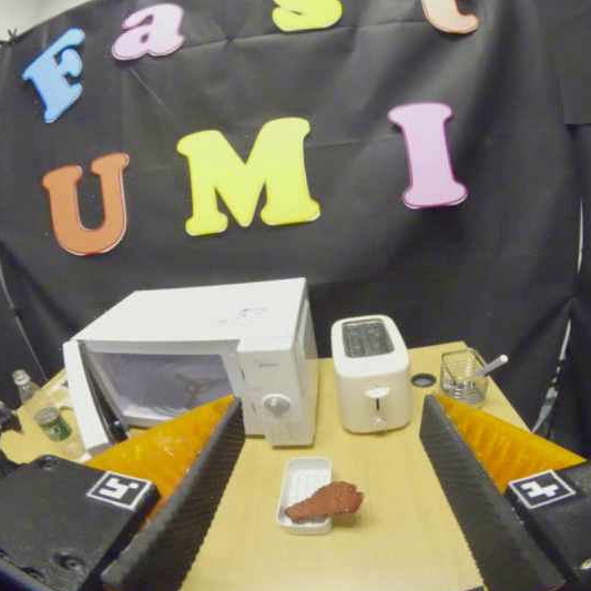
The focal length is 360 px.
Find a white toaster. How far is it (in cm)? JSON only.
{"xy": [372, 373], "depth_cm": 51.9}
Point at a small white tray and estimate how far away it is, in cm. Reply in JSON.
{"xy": [303, 480], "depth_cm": 43.7}
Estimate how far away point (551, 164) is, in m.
0.78
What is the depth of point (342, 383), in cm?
53.3
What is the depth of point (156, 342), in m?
0.50
